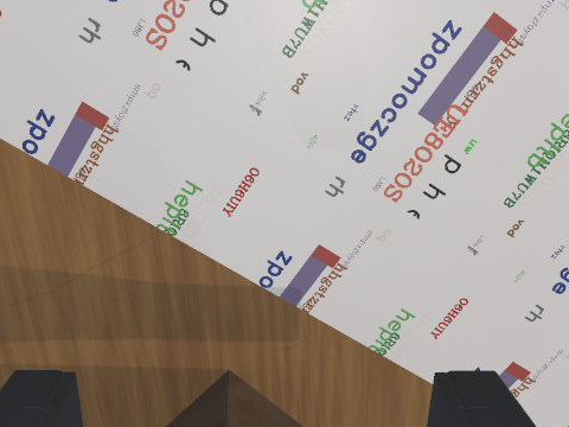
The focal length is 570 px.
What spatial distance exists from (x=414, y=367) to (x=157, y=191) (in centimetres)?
6.9

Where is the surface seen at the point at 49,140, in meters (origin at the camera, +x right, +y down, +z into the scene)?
(-0.044, -0.014, 0.106)

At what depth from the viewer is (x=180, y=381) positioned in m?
0.13

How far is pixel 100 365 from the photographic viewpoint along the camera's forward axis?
126mm

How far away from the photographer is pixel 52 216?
0.11 meters

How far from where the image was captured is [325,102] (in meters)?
0.11

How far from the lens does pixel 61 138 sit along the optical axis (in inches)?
4.19

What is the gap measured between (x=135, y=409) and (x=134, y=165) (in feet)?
0.19

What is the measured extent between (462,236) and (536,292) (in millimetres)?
22

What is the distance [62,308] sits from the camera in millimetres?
120

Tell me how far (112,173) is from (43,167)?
0.01 meters

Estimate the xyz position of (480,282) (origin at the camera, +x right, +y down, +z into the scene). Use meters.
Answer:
(0.041, 0.015, 0.124)

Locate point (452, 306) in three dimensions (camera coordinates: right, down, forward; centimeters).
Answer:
(3.6, 2.0, 12.5)

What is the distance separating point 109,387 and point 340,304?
0.06 metres

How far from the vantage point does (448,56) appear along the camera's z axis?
10.6 cm

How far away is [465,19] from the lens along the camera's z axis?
10.4 cm

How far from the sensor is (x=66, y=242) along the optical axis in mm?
114
